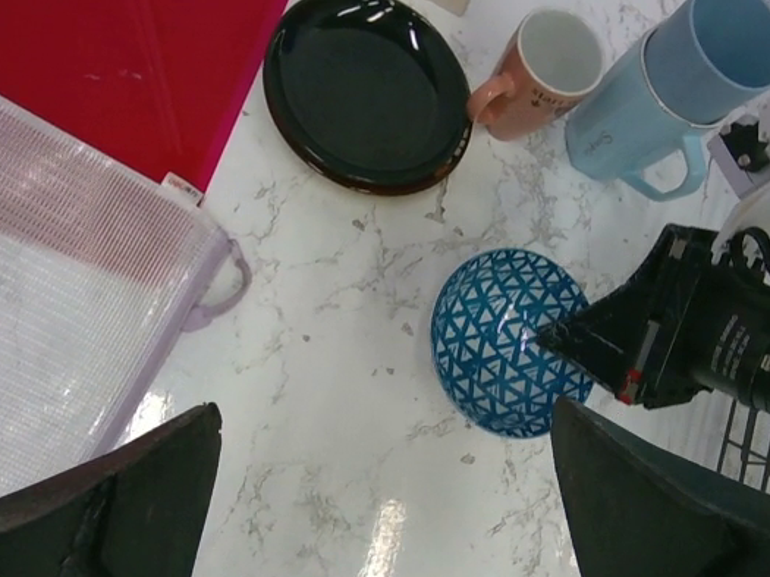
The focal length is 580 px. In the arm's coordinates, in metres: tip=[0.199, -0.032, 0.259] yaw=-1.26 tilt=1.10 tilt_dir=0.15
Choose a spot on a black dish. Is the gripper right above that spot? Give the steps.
Black dish: at (364, 82)
Where the gripper would land: (280, 445)
Error right in the picture ~ 0.047 m
Error up in the picture ~ 0.254 m
Picture right, in the arm's axes = (cos(yaw), sin(yaw)) = (cos(-1.26), sin(-1.26)) = (0.306, -0.952)
Picture up, in the arm's axes = (-sin(yaw), cos(yaw)) = (0.952, 0.306)
Move = error right * picture right + error up * picture up = 0.047 * (0.306, -0.952) + 0.254 * (0.952, 0.306) = (0.256, 0.033) m
Goal = tip + move = (0.199, -0.032) + (0.256, 0.033) = (0.455, 0.001) m
Distance to move = sqrt(0.256**2 + 0.033**2) = 0.258 m
Lined up (within 0.02 m)? 0.258 >= 0.02, so no
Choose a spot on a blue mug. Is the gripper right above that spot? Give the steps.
Blue mug: at (622, 129)
Where the gripper would land: (280, 445)
Error right in the picture ~ 0.230 m
Error up in the picture ~ 0.223 m
Picture right, in the arm's axes = (cos(yaw), sin(yaw)) = (cos(-1.26), sin(-1.26)) = (0.306, -0.952)
Picture up, in the arm's axes = (-sin(yaw), cos(yaw)) = (0.952, 0.306)
Move = error right * picture right + error up * picture up = 0.230 * (0.306, -0.952) + 0.223 * (0.952, 0.306) = (0.283, -0.151) m
Goal = tip + move = (0.199, -0.032) + (0.283, -0.151) = (0.482, -0.183) m
Distance to move = sqrt(0.283**2 + (-0.151)**2) = 0.321 m
Lined up (within 0.02 m)? 0.321 >= 0.02, so no
